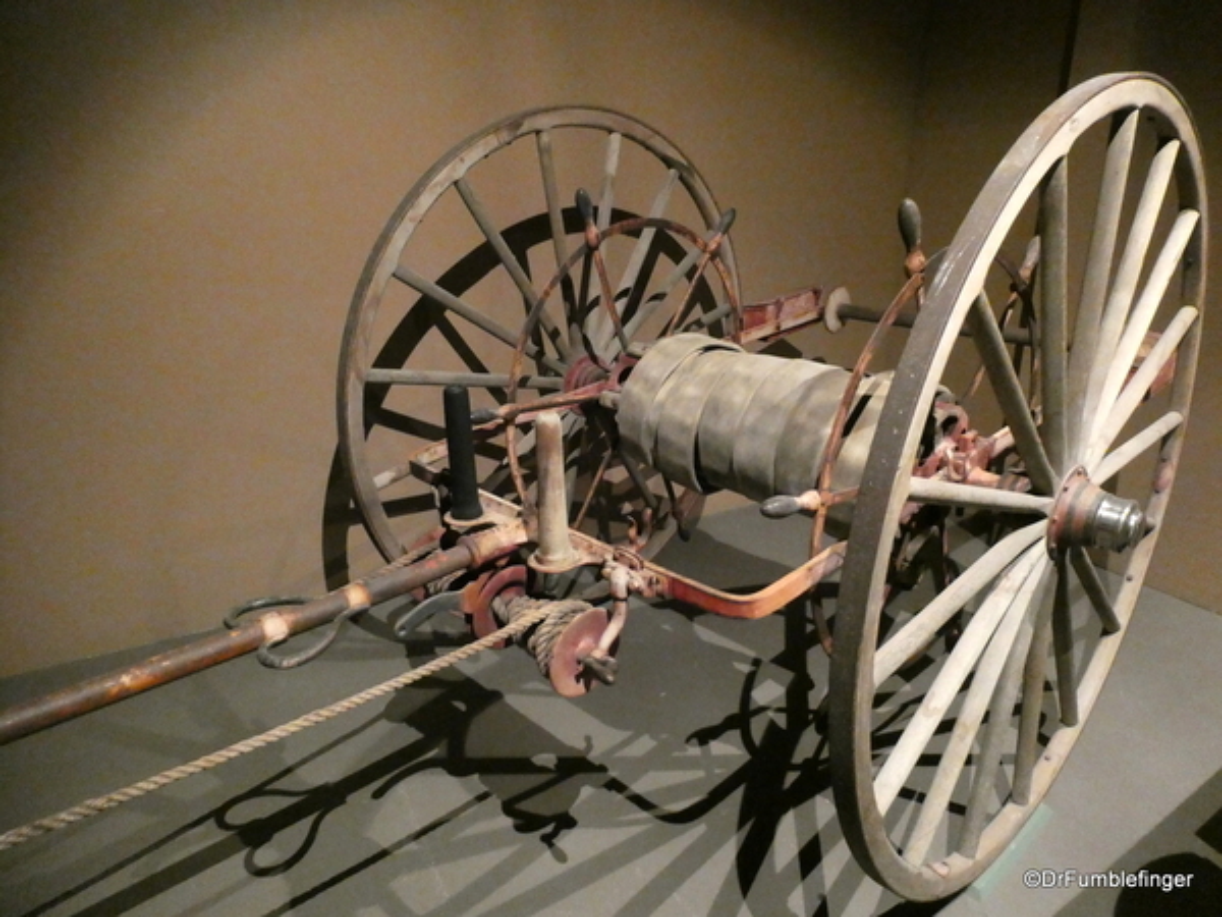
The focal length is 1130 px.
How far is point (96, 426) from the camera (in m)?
2.43
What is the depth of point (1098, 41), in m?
2.71
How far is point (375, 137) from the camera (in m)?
2.51
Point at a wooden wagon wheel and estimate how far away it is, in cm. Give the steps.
Position in the image: (1070, 514)
Endpoints: (905, 893), (1143, 80)
Apparent size = √((1143 − 905)² + (893 − 80)²) = 847 px
Actual size ≈ 128.3 cm
Distance from the camera = focal length × actual size / apparent size = 1130 × 128.3 / 847 = 171.2 cm
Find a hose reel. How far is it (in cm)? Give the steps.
Position in the image: (744, 418)
Endpoints: (620, 404), (872, 433)
Apparent size = √((872 − 620)² + (433 − 404)²) = 254 px
Actual size ≈ 47.2 cm
Distance from the camera = focal length × actual size / apparent size = 1130 × 47.2 / 254 = 210.0 cm
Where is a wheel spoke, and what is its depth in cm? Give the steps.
Position in the image: (1098, 261)
Endpoints: (1070, 449), (1127, 115)
Apparent size = √((1127 − 1070)² + (449 − 115)²) = 339 px
Actual size ≈ 49.5 cm
Distance from the camera = focal length × actual size / apparent size = 1130 × 49.5 / 339 = 165.0 cm
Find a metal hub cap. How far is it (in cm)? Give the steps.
Position in the image: (1094, 518)
Endpoints: (1053, 508), (1149, 528)
Apparent size = √((1149 − 1053)² + (528 − 508)²) = 98 px
Actual size ≈ 14.5 cm
Distance from the camera = focal length × actual size / apparent size = 1130 × 14.5 / 98 = 167.2 cm
